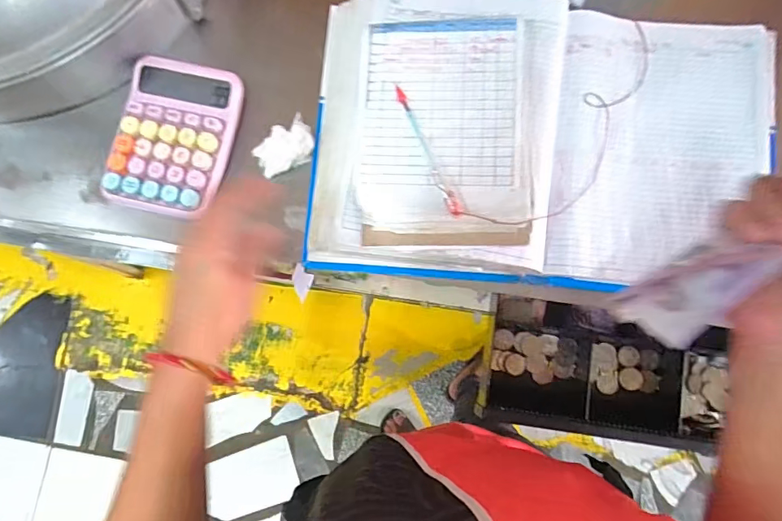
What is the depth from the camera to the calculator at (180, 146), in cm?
45.8
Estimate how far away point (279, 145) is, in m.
0.45
